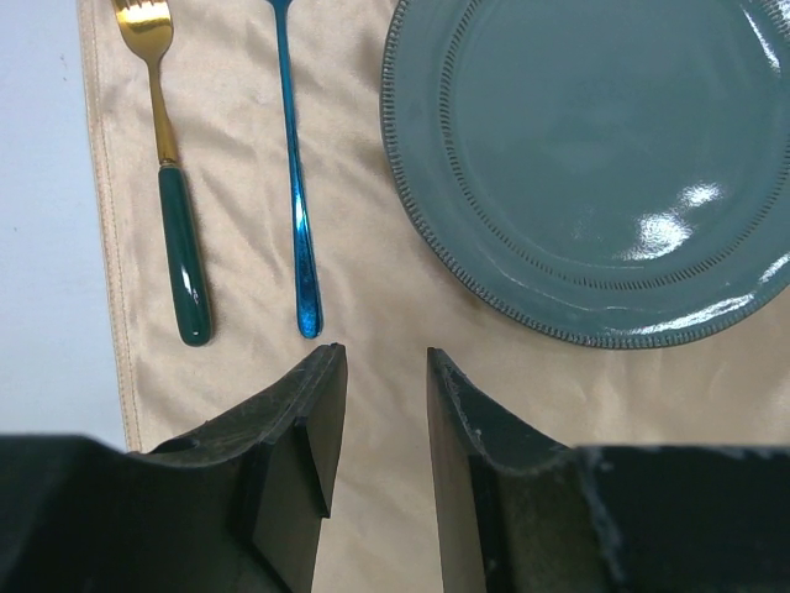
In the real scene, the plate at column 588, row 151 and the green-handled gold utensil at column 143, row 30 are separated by 211 mm, point to point.
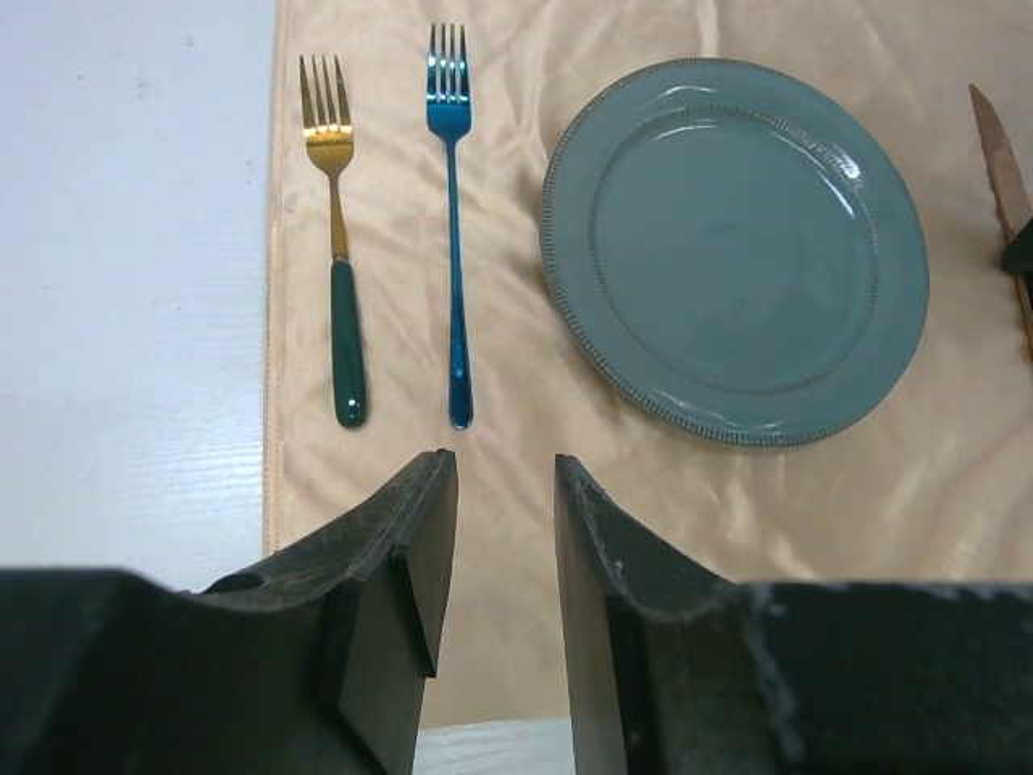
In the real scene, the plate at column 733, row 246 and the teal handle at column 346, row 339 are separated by 210 mm, point to point.
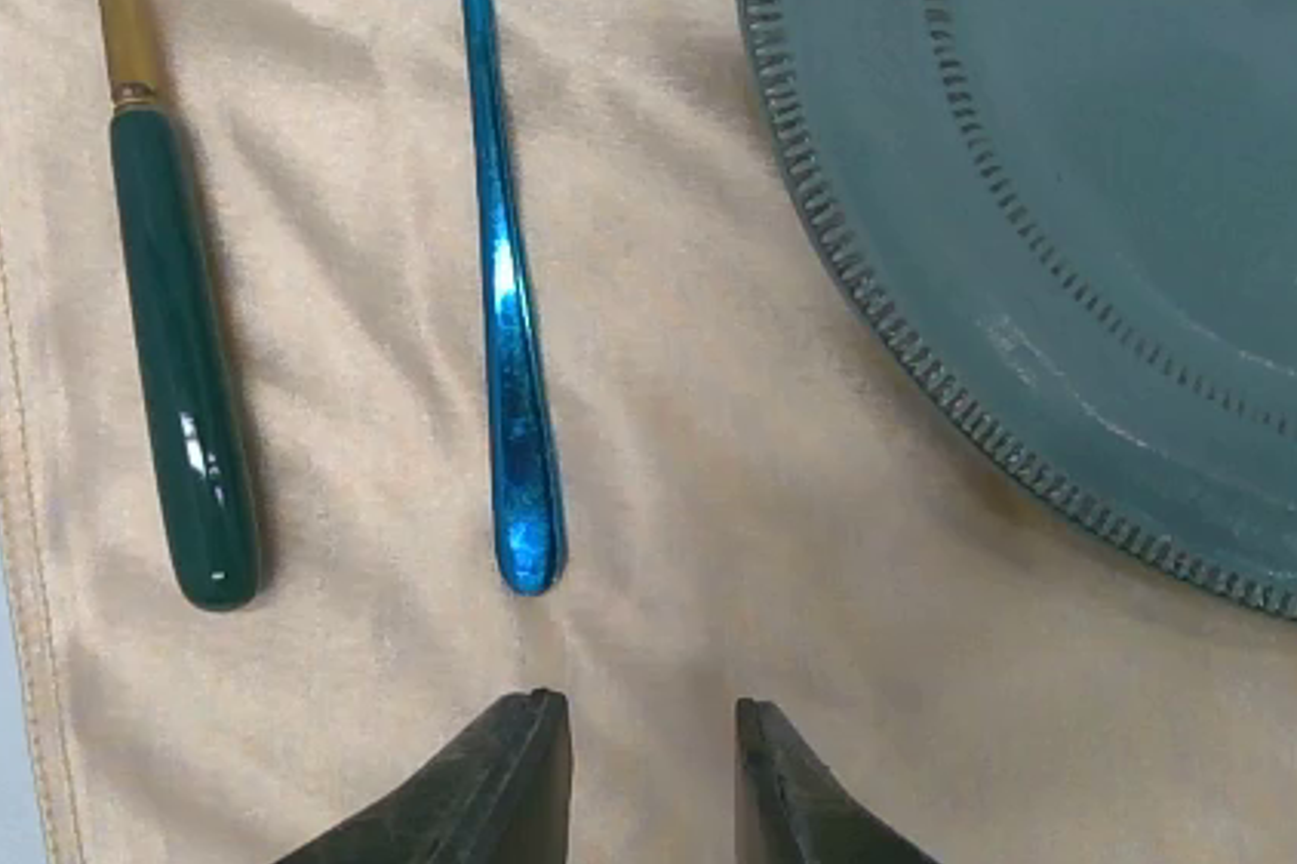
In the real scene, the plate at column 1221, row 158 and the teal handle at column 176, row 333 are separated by 164 mm, point to point.
